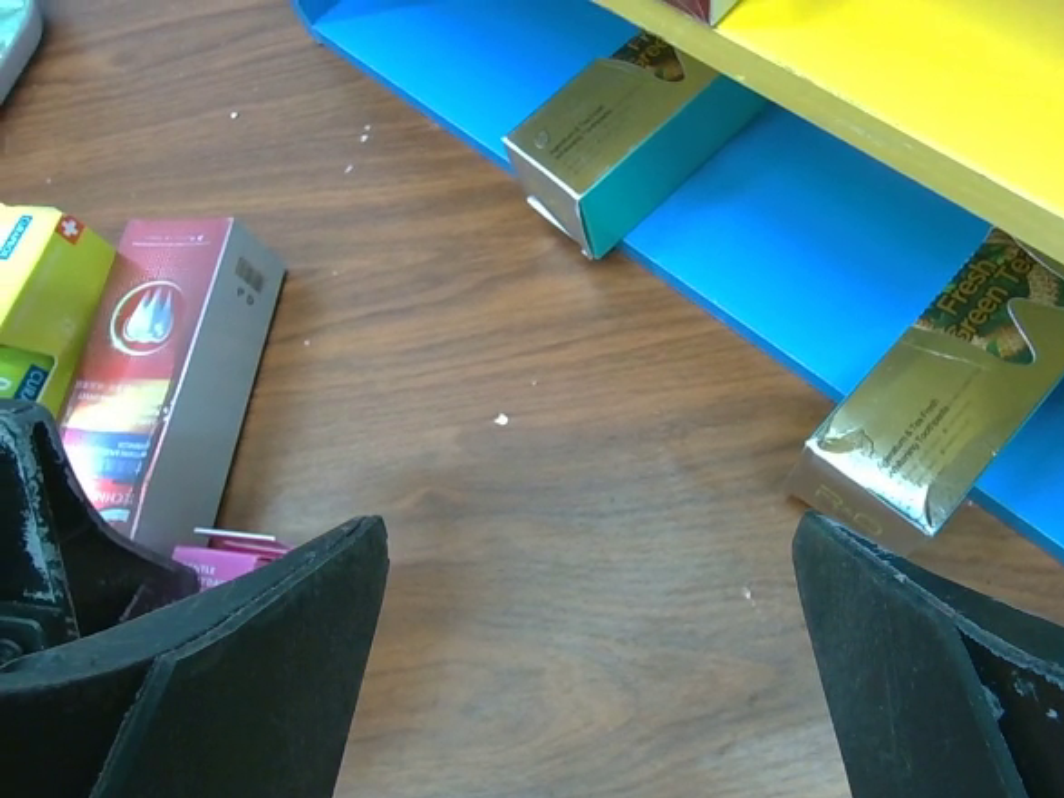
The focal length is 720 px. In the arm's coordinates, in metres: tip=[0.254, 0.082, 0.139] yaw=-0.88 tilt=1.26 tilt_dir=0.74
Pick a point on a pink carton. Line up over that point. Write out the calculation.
Pink carton: at (151, 421)
Where the gripper would land: (648, 618)
Error right in the image: about -0.190 m
Error up in the image: about 0.074 m
Image right, in the arm's axes = (cos(yaw), sin(yaw)) = (cos(-0.88), sin(-0.88)) = (0.637, -0.771)
Image up, in the arm's axes = (-sin(yaw), cos(yaw)) = (0.771, 0.637)
Move = error right * image right + error up * image up = -0.190 * (0.637, -0.771) + 0.074 * (0.771, 0.637) = (-0.064, 0.194) m
Target = tip + move = (0.254, 0.082) + (-0.064, 0.194) = (0.190, 0.276) m
Distance to move = sqrt((-0.064)^2 + 0.194^2) = 0.204 m
Lined up already (within 0.02 m)? 0.204 >= 0.02, so no
